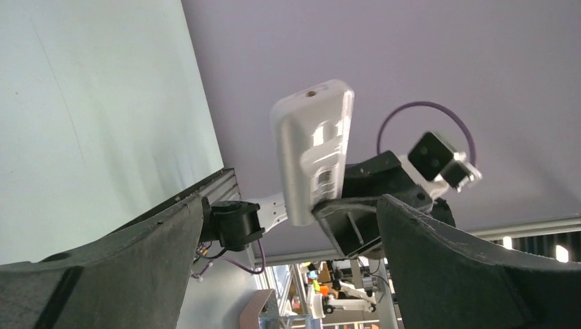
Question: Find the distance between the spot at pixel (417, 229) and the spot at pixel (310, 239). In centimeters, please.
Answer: It's about 81 cm.

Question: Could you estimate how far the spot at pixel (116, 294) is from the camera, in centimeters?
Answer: The depth is 8 cm.

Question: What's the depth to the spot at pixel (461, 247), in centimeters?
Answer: About 8 cm.

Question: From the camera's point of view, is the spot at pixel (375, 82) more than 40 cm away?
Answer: Yes.

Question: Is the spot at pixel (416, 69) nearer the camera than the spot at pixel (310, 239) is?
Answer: Yes.

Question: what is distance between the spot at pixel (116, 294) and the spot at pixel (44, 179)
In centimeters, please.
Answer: ~35 cm

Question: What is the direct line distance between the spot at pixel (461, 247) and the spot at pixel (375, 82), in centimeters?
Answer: Somewhere around 72 cm.

